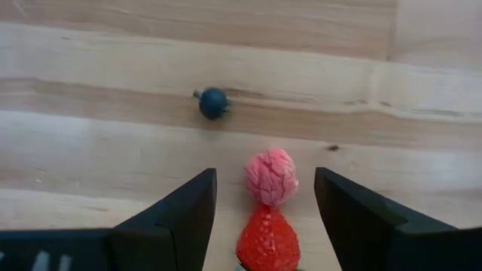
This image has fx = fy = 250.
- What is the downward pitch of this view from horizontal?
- 82 degrees.
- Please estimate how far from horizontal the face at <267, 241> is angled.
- 37 degrees.
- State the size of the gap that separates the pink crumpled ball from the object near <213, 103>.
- 26 mm.
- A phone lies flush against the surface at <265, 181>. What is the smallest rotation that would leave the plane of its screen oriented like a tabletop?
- 19 degrees.
